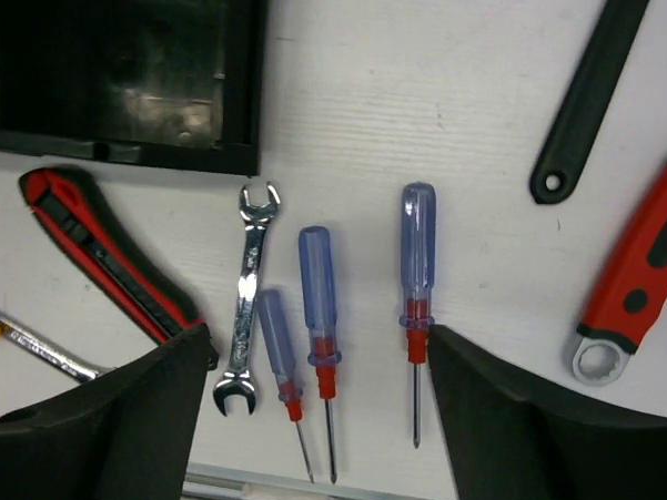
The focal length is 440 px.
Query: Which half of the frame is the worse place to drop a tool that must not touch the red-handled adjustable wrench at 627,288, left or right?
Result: right
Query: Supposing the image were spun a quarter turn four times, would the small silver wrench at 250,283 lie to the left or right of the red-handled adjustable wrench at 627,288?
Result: left
